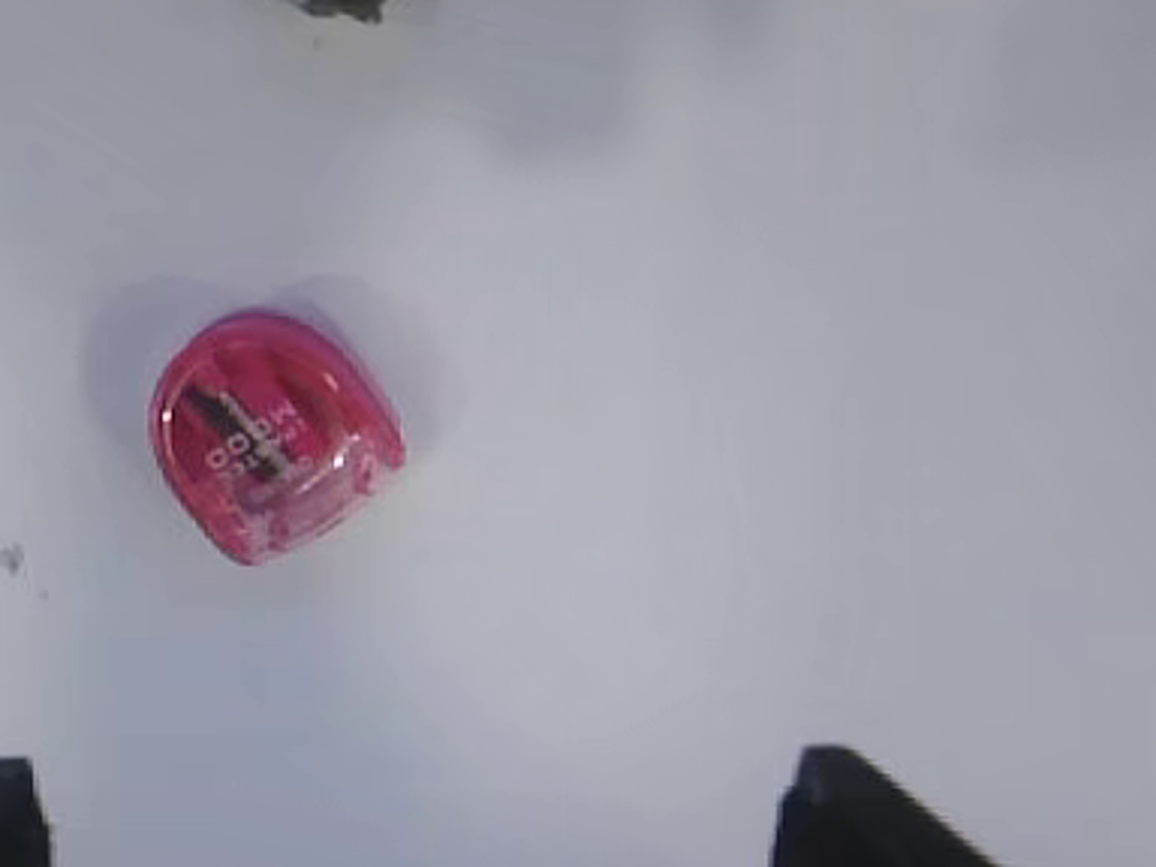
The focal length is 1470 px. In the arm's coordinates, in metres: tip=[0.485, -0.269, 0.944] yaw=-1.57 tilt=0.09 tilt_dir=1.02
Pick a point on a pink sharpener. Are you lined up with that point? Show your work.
Pink sharpener: at (275, 435)
Where the gripper would land: (448, 317)
Error right in the picture ≈ -0.028 m
Error up in the picture ≈ -0.016 m
Picture right, in the arm's axes = (cos(yaw), sin(yaw)) = (cos(-1.57), sin(-1.57)) = (0.001, -1.000)
Picture up, in the arm's axes = (-sin(yaw), cos(yaw)) = (1.000, 0.001)
Move = error right × picture right + error up × picture up = -0.028 × (0.001, -1.000) + (-0.016) × (1.000, 0.001) = (-0.016, 0.028) m
New position = tip + move = (0.485, -0.269) + (-0.016, 0.028) = (0.469, -0.241) m
Length of the move = √((-0.016)² + 0.028²) = 0.032 m
Lined up (within 0.02 m)? 0.032 ≥ 0.02, so no
